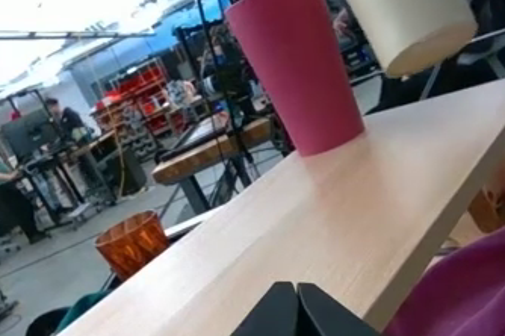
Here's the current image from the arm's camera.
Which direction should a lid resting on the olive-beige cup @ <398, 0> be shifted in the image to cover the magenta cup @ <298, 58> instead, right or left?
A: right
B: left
B
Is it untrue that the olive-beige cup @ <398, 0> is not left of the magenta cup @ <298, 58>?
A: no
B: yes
A
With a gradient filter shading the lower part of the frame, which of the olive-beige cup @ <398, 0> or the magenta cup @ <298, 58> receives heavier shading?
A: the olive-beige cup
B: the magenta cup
B
